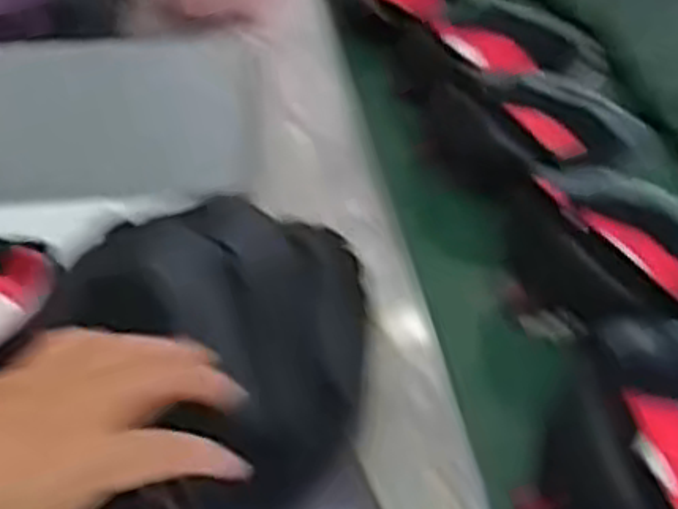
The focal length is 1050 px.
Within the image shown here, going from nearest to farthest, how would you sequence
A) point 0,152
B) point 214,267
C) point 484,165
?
point 214,267
point 0,152
point 484,165

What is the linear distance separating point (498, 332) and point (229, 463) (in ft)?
1.294

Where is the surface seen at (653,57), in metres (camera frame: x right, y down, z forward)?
(0.336, -0.215, 1.191)

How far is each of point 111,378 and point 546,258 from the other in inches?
21.37

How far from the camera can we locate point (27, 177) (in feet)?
2.776

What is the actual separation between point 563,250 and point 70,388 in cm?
56.1

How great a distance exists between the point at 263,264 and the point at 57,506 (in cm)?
19.6

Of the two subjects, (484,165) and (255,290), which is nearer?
(255,290)

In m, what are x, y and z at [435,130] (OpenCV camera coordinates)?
(0.094, -0.124, 1.061)

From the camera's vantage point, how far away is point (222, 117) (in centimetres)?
85.5

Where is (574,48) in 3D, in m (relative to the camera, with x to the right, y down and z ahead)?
(0.257, -0.229, 1.202)

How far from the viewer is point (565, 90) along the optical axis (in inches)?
45.17

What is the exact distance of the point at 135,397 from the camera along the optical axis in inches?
18.40

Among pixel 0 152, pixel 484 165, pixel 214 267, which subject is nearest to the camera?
pixel 214 267

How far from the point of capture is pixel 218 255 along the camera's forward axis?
0.566 meters

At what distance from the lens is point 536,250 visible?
3.078 ft

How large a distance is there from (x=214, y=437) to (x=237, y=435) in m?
0.019

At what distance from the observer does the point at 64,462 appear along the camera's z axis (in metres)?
0.433

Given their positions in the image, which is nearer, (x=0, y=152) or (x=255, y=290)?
(x=255, y=290)

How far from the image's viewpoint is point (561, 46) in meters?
1.203

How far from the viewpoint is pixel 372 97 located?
1291mm

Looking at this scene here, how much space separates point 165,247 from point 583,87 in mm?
725
